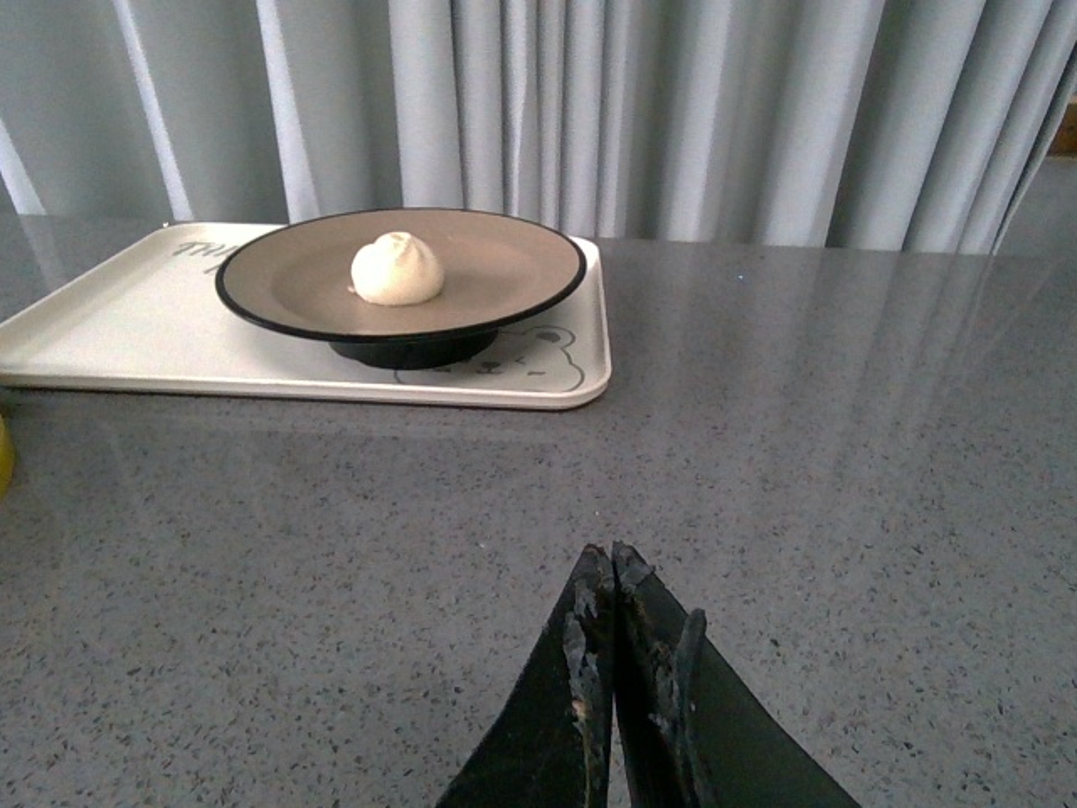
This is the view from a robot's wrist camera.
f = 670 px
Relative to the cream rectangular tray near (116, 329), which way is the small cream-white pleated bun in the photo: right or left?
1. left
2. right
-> 2. right
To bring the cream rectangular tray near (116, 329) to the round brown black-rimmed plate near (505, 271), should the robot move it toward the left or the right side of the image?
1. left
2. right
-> 2. right
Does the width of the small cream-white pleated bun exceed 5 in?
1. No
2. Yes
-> 1. No
